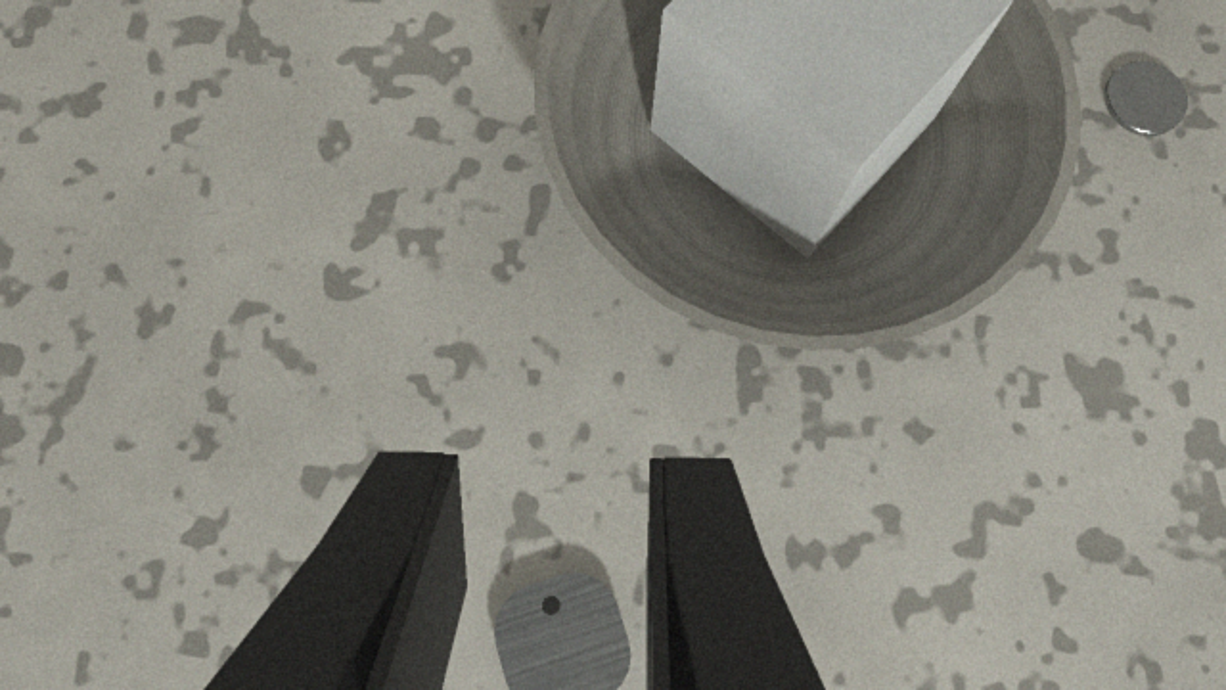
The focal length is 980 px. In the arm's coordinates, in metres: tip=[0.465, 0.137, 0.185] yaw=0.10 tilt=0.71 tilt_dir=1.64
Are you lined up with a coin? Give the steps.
Coin: pixel (1146, 98)
Spot straight below the gripper: (573, 560)
Gap right in the picture: about 0.139 m
Gap up in the picture: about 0.117 m
Picture right, in the arm's axes = (cos(yaw), sin(yaw)) = (cos(0.10), sin(0.10)) = (0.995, 0.100)
Picture up, in the arm's axes = (-sin(yaw), cos(yaw)) = (-0.100, 0.995)
Move = gap right * picture right + gap up * picture up = 0.139 * (0.995, 0.100) + 0.117 * (-0.100, 0.995) = (0.127, 0.130) m
New position = tip + move = (0.465, 0.137) + (0.127, 0.130) = (0.592, 0.267) m
Length of the move = sqrt(0.127^2 + 0.130^2) = 0.182 m
Lined up (within 0.02 m)? 0.182 >= 0.02, so no
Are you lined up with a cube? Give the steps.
Cube: pixel (809, 96)
Spot straight below the gripper: (573, 560)
Gap right in the picture: about 0.043 m
Gap up in the picture: about 0.084 m
Picture right, in the arm's axes = (cos(yaw), sin(yaw)) = (cos(0.10), sin(0.10)) = (0.995, 0.100)
Picture up, in the arm's axes = (-sin(yaw), cos(yaw)) = (-0.100, 0.995)
Move = gap right * picture right + gap up * picture up = 0.043 * (0.995, 0.100) + 0.084 * (-0.100, 0.995) = (0.034, 0.088) m
New position = tip + move = (0.465, 0.137) + (0.034, 0.088) = (0.499, 0.225) m
Length of the move = sqrt(0.034^2 + 0.088^2) = 0.094 m
Lined up (within 0.02 m)? 0.094 >= 0.02, so no
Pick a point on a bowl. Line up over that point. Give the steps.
Bowl: pixel (878, 253)
Spot straight below the gripper: (573, 560)
Gap right in the picture: about 0.068 m
Gap up in the picture: about 0.072 m
Picture right, in the arm's axes = (cos(yaw), sin(yaw)) = (cos(0.10), sin(0.10)) = (0.995, 0.100)
Picture up, in the arm's axes = (-sin(yaw), cos(yaw)) = (-0.100, 0.995)
Move = gap right * picture right + gap up * picture up = 0.068 * (0.995, 0.100) + 0.072 * (-0.100, 0.995) = (0.060, 0.078) m
New position = tip + move = (0.465, 0.137) + (0.060, 0.078) = (0.525, 0.215) m
Length of the move = sqrt(0.060^2 + 0.078^2) = 0.098 m
Lined up before moving (within 0.02 m)? 0.098 >= 0.02, so no
